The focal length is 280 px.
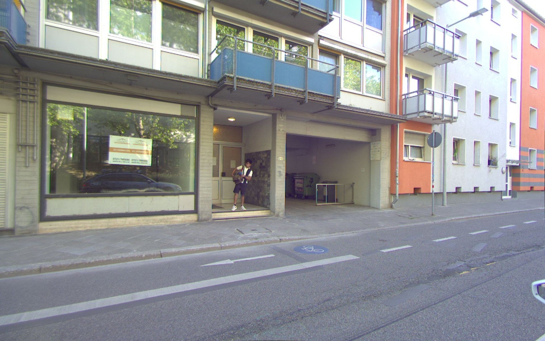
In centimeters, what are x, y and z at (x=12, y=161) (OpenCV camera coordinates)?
(-573, -23, 610)

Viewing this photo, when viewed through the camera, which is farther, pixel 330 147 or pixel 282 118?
pixel 330 147

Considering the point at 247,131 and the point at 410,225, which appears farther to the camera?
the point at 247,131

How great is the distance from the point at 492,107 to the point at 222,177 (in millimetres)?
17158

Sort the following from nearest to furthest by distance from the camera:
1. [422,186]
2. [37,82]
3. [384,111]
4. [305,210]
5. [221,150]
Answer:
[37,82] → [305,210] → [221,150] → [384,111] → [422,186]

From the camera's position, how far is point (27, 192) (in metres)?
6.22

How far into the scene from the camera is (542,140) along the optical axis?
21.0m

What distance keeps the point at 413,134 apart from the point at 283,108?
752 centimetres

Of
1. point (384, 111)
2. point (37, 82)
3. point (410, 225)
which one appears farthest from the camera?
point (384, 111)

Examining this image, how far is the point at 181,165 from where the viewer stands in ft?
30.9

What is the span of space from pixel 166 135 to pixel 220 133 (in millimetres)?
3005

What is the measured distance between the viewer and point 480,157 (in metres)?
16.2

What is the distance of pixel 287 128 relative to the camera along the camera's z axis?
10317mm

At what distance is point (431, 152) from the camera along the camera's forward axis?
13.8m

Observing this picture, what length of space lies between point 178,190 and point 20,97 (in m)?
4.83

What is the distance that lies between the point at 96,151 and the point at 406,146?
62.3 feet

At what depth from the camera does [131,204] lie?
7352 mm

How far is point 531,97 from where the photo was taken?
65.3 ft

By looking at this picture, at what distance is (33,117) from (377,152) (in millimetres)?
11514

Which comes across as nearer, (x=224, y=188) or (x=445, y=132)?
(x=224, y=188)

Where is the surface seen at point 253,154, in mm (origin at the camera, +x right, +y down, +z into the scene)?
(-846, -676, 11035)

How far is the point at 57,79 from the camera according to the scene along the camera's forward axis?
6.50m

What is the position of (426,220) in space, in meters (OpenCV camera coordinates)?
(5.30, 1.60, 9.76)
